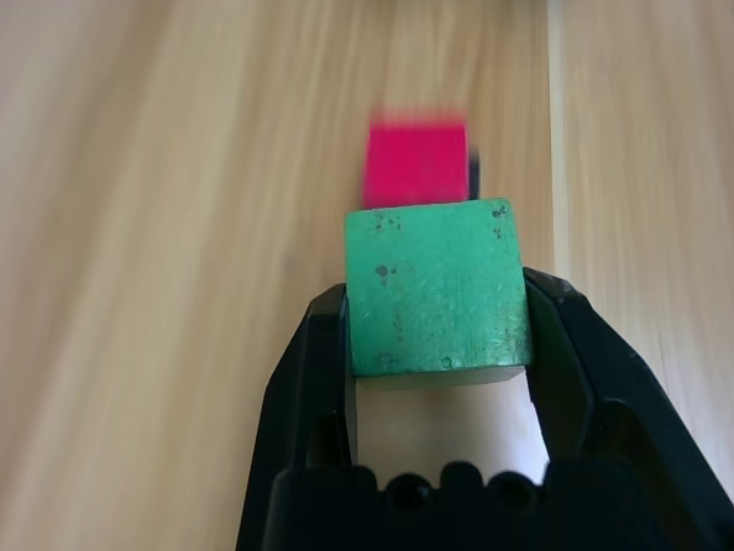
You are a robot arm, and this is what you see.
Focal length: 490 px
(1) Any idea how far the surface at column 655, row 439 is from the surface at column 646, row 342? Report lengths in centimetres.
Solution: I get 13.3 cm.
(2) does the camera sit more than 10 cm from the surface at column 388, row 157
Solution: Yes.
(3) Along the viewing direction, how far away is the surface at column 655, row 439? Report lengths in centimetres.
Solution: The camera is 7.4 cm from the surface at column 655, row 439.
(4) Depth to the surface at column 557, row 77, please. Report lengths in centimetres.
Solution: Maybe 24.0 cm.
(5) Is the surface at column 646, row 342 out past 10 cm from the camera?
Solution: Yes.
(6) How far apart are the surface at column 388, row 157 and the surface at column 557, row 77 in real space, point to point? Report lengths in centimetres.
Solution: Looks like 11.2 cm.
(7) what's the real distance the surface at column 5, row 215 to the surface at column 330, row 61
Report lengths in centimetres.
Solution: It's about 19.2 cm.
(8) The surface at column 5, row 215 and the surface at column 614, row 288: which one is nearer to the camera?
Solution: The surface at column 614, row 288, I think.
